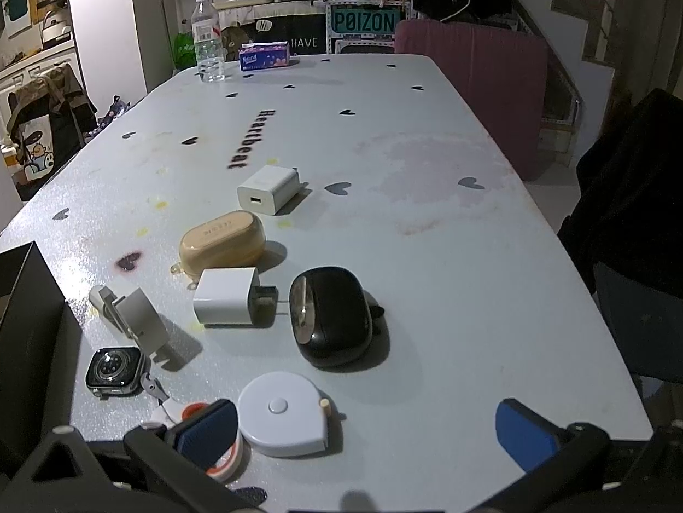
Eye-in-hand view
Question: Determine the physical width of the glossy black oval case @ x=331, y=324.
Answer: Approximately 5.2 cm.

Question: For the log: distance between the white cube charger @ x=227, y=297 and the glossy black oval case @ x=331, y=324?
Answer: They're about 7.7 cm apart.

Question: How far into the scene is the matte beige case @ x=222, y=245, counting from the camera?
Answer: Close to 29.4 cm.

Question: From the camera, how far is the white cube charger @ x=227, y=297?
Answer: That's 26.6 cm.

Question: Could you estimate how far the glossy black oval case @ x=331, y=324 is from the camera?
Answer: Looks like 24.9 cm.

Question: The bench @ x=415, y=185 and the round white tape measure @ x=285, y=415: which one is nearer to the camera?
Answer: Looks like the round white tape measure.

